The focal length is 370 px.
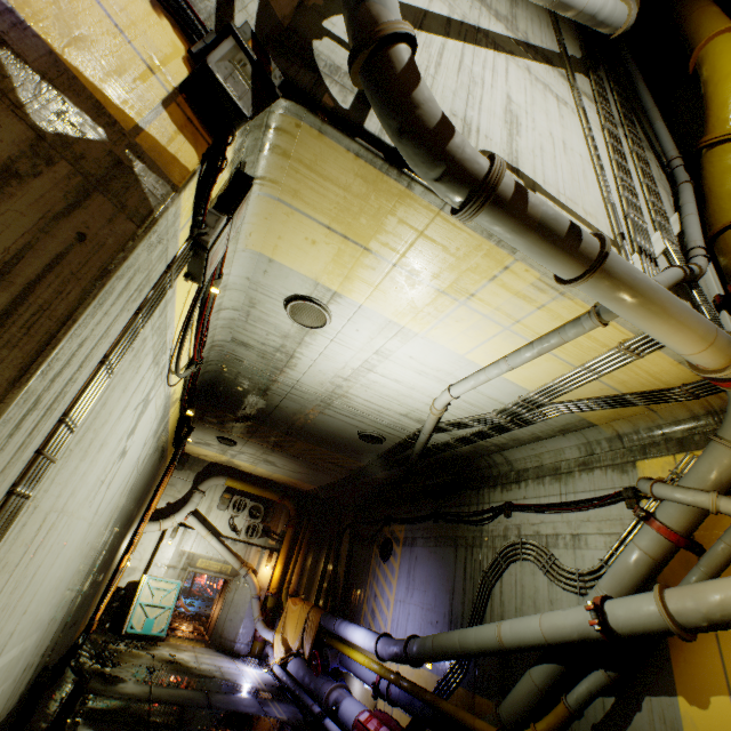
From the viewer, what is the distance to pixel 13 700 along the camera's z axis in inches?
189

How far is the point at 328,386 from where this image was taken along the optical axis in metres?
8.67

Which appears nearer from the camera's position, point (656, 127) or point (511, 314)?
point (511, 314)

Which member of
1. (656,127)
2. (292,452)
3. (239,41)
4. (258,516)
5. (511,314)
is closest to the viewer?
(239,41)

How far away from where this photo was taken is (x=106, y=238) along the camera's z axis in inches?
84.8

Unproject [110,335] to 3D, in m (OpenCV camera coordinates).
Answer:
(-1.76, -0.21, 2.51)

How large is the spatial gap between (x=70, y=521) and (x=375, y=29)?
209 inches

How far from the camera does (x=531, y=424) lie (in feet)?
25.8

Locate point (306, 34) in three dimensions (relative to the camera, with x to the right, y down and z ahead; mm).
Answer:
(-642, -3608, 3988)

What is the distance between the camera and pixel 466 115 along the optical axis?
16.5 ft

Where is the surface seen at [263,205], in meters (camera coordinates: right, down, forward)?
(-1.31, -2.06, 4.68)

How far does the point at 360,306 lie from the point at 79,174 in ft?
13.9

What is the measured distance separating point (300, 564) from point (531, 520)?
12878 millimetres

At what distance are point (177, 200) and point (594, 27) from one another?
31.2 ft

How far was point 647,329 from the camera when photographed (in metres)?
4.40

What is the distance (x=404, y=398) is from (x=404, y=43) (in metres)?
6.29

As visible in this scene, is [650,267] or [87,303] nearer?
[87,303]

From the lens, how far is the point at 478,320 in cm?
568

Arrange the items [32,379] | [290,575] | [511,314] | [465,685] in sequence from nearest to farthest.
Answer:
1. [32,379]
2. [511,314]
3. [465,685]
4. [290,575]

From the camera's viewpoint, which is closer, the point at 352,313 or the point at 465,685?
the point at 352,313

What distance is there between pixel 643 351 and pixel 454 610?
7.95m

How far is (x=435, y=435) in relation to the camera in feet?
32.0

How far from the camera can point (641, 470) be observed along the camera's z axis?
6.86m
